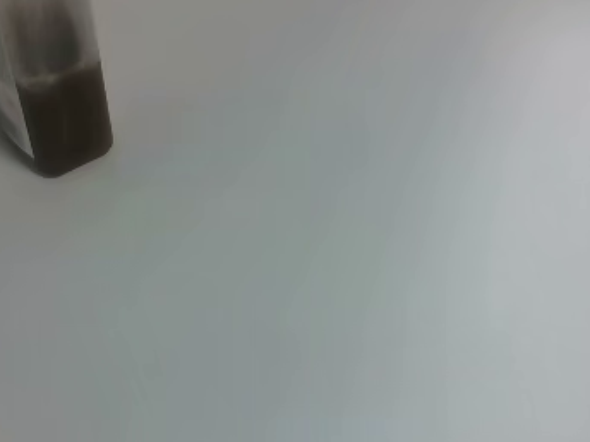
**depth of the bottle at (23, 26)
Options: 40.5 centimetres | 298.0 centimetres | 153.2 centimetres | 78.8 centimetres**
40.5 centimetres

**depth from camera for the surface at (313, 305)
Options: 20.2 centimetres | 42.9 centimetres | 9.5 centimetres | 4.5 centimetres**
42.9 centimetres

**What's the camera's distance to the surface at (86, 112)?
Options: 45.5 centimetres | 79.9 centimetres**
45.5 centimetres

**How far does the surface at (359, 297) sit from the bottle at (23, 26)?
Options: 24.0 centimetres | 33.8 centimetres | 17.0 centimetres | 47.6 centimetres**
17.0 centimetres

**How far apart, point to point, are the surface at (313, 305) and the surface at (26, 233)?
Options: 8.3 centimetres | 12.7 centimetres | 19.3 centimetres**
12.7 centimetres

**Checking: how far is the surface at (26, 233) from my camera right now?
Options: 94.1 centimetres | 44.6 centimetres**
44.6 centimetres

**Please report the distance between the lens and the surface at (60, 262).
Options: 75.2 centimetres | 43.6 centimetres**
43.6 centimetres

**The surface at (359, 297) and the surface at (201, 108): which one is nearer to the camera?
Options: the surface at (201, 108) | the surface at (359, 297)**
the surface at (359, 297)

